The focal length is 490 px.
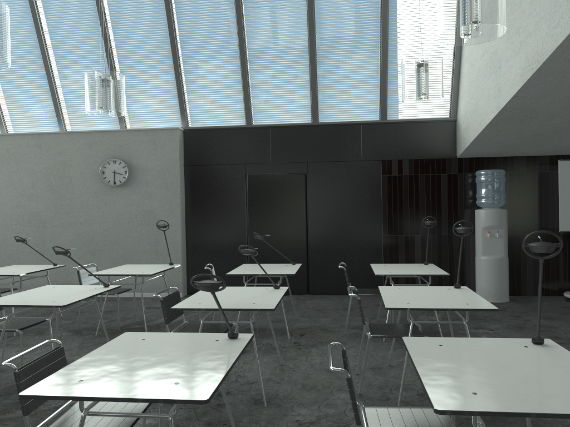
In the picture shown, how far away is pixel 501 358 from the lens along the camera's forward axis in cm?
210

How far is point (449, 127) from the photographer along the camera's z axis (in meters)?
7.07

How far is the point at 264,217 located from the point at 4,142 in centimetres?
422

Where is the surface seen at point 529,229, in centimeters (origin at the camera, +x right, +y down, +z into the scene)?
(344, 23, 695)

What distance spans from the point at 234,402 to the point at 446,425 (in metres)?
1.72

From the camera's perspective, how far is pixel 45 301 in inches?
142

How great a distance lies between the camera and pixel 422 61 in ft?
13.9

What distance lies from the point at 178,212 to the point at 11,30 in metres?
3.65

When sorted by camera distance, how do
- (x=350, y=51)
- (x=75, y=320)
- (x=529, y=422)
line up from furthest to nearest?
(x=350, y=51) → (x=75, y=320) → (x=529, y=422)

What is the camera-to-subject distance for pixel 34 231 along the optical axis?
24.9ft

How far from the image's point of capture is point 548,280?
694 cm

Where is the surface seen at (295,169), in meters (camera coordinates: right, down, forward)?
(0.15, -0.66, 7.34)

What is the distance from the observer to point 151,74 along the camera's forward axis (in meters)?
7.34

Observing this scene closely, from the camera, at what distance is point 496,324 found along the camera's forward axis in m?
5.38

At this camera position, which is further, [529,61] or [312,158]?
[312,158]

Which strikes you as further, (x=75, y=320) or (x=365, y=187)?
(x=365, y=187)

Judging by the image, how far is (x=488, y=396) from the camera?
169cm

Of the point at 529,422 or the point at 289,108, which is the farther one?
the point at 289,108

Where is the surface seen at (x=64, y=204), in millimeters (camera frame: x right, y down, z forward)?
(-3357, -132, 7526)

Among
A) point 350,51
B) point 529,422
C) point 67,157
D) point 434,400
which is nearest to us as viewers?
point 434,400

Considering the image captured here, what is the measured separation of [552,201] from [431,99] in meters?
3.48

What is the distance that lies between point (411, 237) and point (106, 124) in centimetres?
495

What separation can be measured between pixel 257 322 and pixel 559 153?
189 inches
